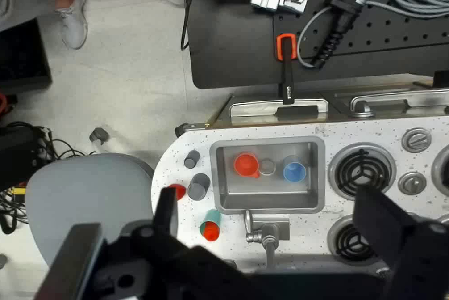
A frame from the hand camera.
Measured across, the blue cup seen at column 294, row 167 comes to 2.0in.
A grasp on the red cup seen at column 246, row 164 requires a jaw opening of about 2.4in.
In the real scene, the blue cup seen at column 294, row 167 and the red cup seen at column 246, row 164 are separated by 4.7in, point to point.
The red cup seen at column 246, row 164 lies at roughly 32.3in from the camera.
